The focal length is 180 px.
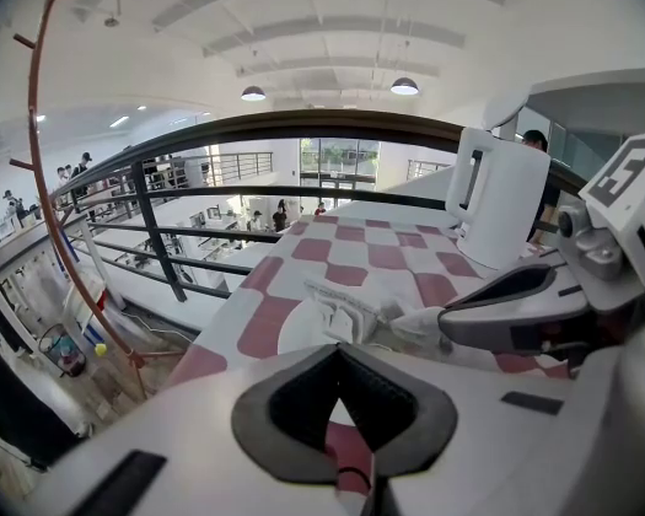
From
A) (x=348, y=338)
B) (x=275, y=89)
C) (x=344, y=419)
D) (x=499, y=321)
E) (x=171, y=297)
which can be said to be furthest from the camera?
(x=275, y=89)

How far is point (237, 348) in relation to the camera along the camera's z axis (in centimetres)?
16.8

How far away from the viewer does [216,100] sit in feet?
11.839

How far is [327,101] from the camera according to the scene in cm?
506.7

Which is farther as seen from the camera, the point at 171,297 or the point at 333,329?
the point at 171,297

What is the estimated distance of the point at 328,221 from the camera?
1.532ft

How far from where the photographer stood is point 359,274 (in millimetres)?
276

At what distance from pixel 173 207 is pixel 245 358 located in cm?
485.9

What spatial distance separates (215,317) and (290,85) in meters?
7.013

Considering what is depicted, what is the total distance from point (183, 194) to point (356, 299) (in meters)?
0.827

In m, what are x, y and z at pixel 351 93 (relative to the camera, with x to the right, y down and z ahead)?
(0.900, -5.326, 4.702)

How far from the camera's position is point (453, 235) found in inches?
16.47

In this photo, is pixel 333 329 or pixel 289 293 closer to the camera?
pixel 333 329

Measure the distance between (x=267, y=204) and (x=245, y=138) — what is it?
741.0 centimetres

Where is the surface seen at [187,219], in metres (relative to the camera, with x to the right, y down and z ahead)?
(-3.332, -0.921, 3.952)

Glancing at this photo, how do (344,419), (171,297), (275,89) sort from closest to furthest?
1. (344,419)
2. (171,297)
3. (275,89)

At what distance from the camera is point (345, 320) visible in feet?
0.514

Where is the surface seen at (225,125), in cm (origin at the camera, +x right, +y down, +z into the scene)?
(-30.7, -40.6, 46.3)

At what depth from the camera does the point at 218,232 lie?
28.00 inches

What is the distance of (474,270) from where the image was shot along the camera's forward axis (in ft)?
0.919

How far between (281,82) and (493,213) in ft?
22.608

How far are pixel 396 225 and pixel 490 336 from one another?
40.5cm

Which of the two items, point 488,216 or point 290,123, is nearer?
point 488,216
